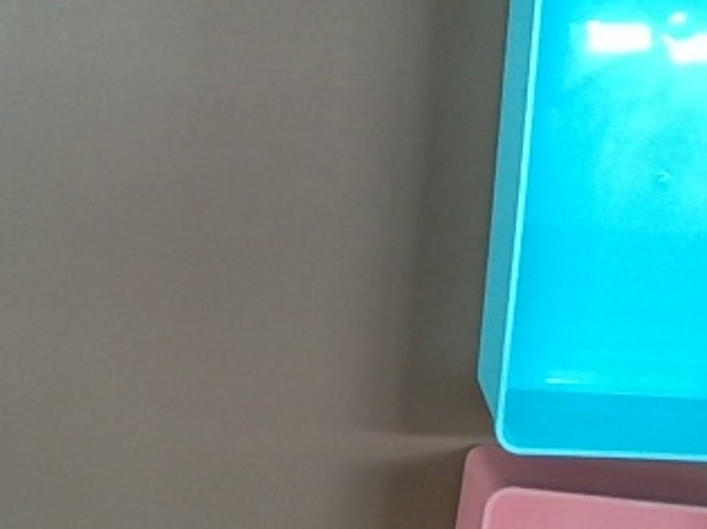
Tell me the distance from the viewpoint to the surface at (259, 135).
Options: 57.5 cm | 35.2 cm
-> 57.5 cm
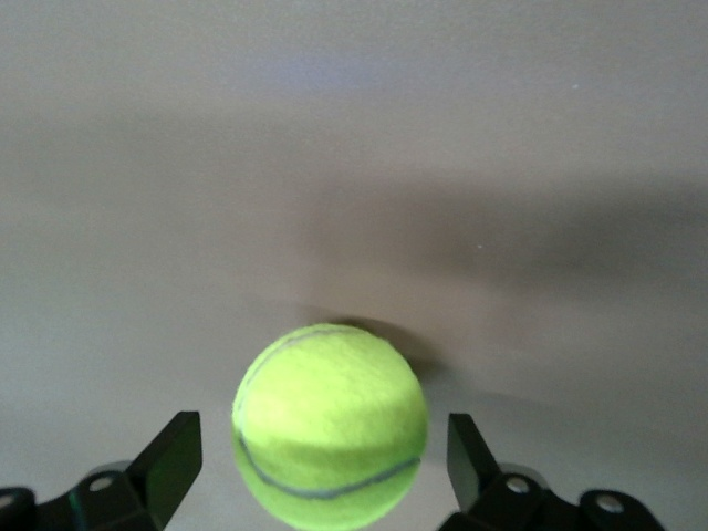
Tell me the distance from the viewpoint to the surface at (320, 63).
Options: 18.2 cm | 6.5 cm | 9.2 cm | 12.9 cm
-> 12.9 cm
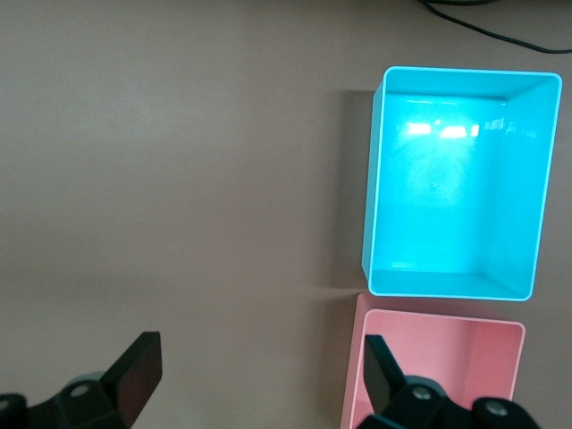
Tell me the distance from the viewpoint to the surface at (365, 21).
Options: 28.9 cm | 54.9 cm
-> 54.9 cm
